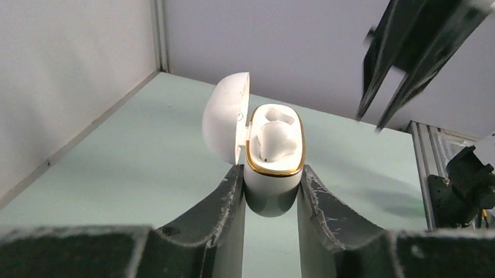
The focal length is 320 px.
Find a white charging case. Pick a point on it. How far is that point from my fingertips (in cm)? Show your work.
Where the fingertips would meet: pixel (274, 172), depth ≈ 14.9 cm
White charging case: pixel (270, 139), depth ≈ 11.6 cm
Ahead = object depth - fingertip depth = 11.6 - 14.9 = -3.3 cm
Right of the fingertips ≈ -0.1 cm
Down from the fingertips ≈ -1.6 cm
Total distance = sqrt(ahead^2 + right^2 + down^2) = sqrt((-3.3)^2 + (-0.1)^2 + (-1.6)^2) = 3.7 cm
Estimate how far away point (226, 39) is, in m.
0.844
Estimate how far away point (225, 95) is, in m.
0.120
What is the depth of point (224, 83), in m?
0.129
